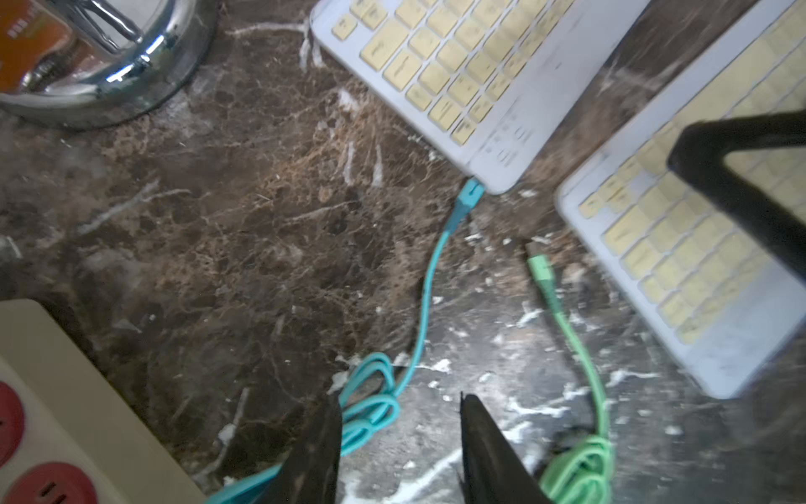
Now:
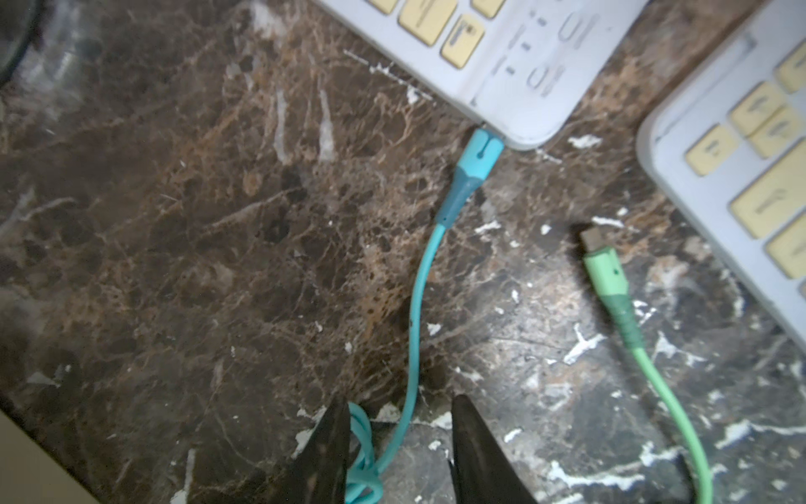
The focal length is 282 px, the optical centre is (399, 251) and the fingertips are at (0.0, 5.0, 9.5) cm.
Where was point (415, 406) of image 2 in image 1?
[421, 354]
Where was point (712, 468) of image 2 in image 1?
[604, 402]
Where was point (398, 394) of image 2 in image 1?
[410, 345]
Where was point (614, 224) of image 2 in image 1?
[543, 242]
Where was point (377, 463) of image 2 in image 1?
[394, 391]
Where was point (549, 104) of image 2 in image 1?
[508, 171]
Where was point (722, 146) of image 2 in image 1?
[596, 204]
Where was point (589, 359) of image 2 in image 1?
[531, 325]
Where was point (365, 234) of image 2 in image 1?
[397, 234]
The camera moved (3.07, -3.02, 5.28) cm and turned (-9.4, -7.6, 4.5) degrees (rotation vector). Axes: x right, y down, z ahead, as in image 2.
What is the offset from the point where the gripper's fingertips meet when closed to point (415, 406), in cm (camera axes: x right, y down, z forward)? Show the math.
In image 1: (421, 354)
Lens distortion: small
Without the rotation = (421, 354) rotated by (9.4, 7.6, -4.5) degrees = (464, 302)
Disparity in y = 302 − 406 = -104 px
Pixels from centre = 302 − 251 = 51 px
Depth = (focal length × move down − pixels from centre × move ahead) ÷ disparity = (282 × (-3.02) − 51 × 5.28) ÷ (-104) = (-851.64 − 269.28) ÷ (-104) = -1120.92 ÷ (-104) = 10.8 cm
Right of the camera ≈ 0.6 cm
Down from the camera ≈ 5.5 cm
Offset = (right, down, depth) − fingertips = (0.6, 5.5, 10.8) − (0.0, 5.0, 9.5) = (0.6, 0.5, 1.3) cm
Would the fingertips close on that exact spot? maybe
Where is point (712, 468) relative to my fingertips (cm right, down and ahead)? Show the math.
In image 1: (604, 402)
Lens distortion: small
Without the rotation = (604, 402) rotated by (9.4, 7.6, -4.5) degrees = (660, 342)
Disparity in y = 342 − 468 = -126 px
Pixels from centre = 342 − 251 = 91 px
Depth = (focal length × move down − pixels from centre × move ahead) ÷ disparity = (282 × (-3.02) − 91 × 5.28) ÷ (-126) = (-851.64 − 480.48) ÷ (-126) = -1332.12 ÷ (-126) = 10.6 cm
Right of the camera ≈ 11.8 cm
Down from the camera ≈ 7.7 cm
Offset = (right, down, depth) − fingertips = (11.8, 7.7, 10.6) − (0.0, 5.0, 9.5) = (11.8, 2.7, 1.1) cm
Would the fingertips close on that exact spot? no
